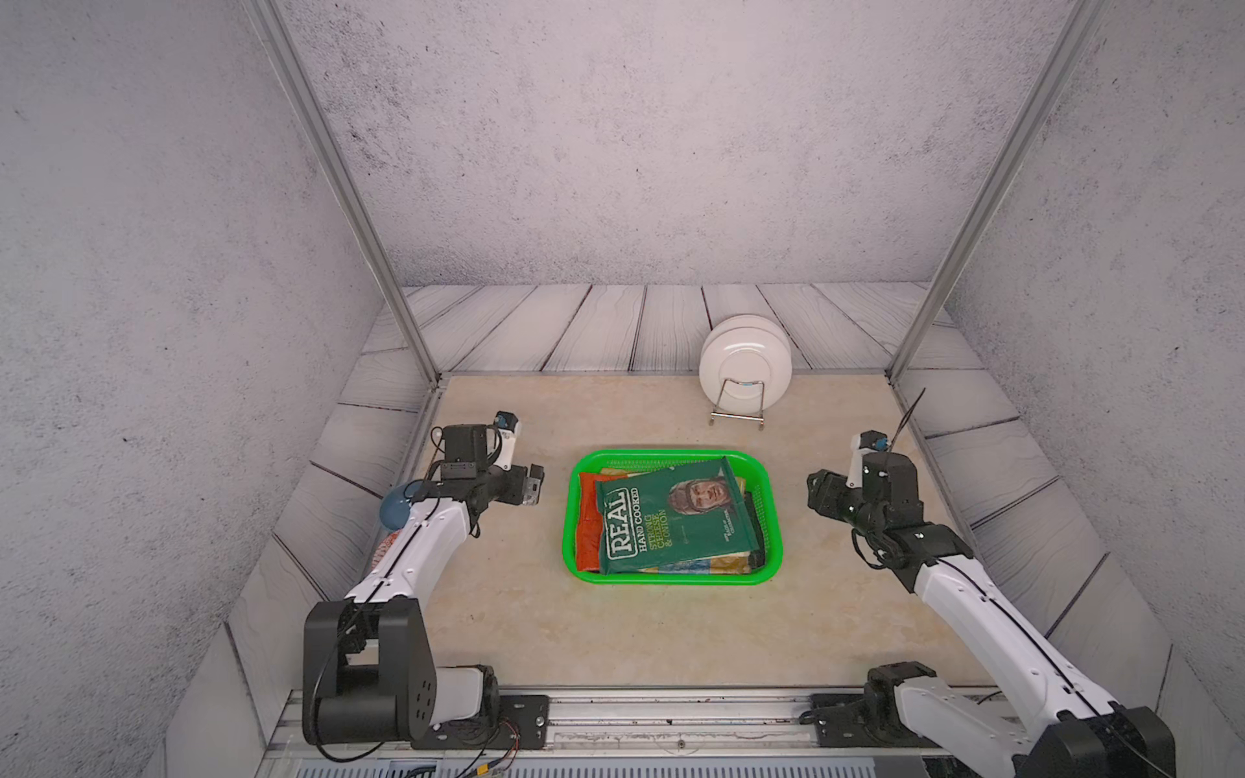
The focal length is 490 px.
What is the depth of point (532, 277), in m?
1.065
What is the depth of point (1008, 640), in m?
0.467
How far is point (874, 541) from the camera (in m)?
0.617
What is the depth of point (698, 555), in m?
0.798
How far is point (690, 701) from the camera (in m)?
0.776
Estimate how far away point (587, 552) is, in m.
0.835
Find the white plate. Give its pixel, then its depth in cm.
(746, 361), 104.7 cm
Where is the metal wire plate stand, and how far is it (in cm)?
(760, 419), 110.8 cm
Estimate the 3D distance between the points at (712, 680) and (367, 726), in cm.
54.0
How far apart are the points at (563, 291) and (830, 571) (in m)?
0.790
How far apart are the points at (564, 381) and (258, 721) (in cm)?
82.5
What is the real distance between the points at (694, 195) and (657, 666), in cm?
84.1
